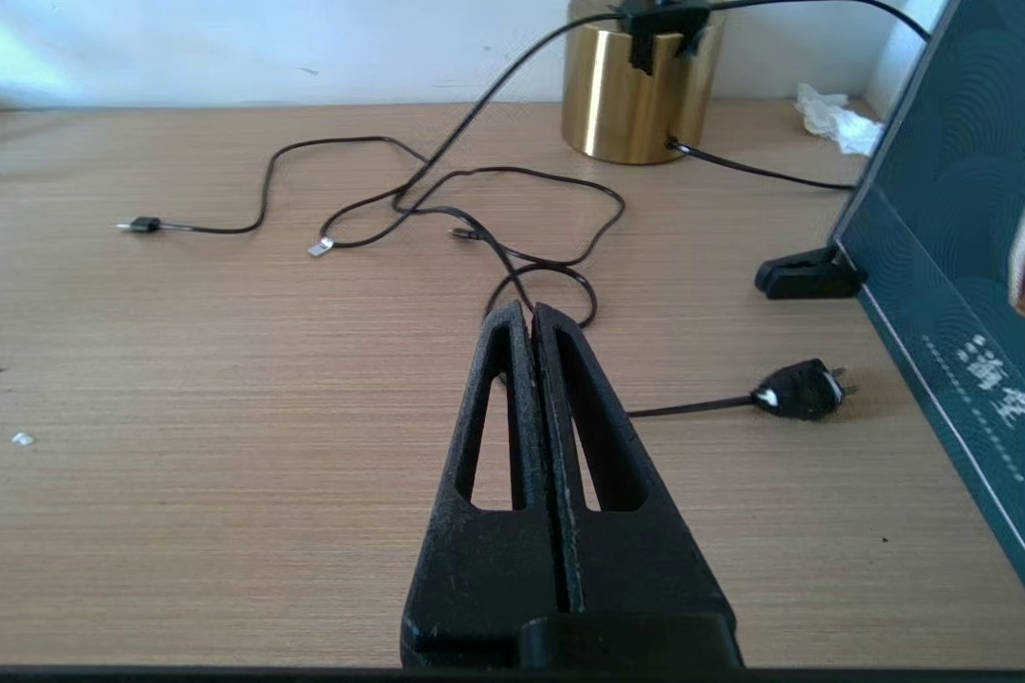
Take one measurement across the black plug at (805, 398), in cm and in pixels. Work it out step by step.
True span ≈ 3.3 cm
Edges: (789, 365), (816, 419)
Span in the image = √((816 − 789)² + (419 − 365)²) = 60 px
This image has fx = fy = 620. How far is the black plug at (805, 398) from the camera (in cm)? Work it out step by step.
Distance from the camera = focal length × true span / span in the image = 620 × 3.3 / 60 = 34.1 cm
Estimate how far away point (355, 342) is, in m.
0.386
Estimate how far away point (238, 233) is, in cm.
46.5
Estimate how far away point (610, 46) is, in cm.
46.2
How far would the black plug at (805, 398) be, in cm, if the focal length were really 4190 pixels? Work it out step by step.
Distance from the camera = focal length × true span / span in the image = 4190 × 3.3 / 60 = 230.4 cm
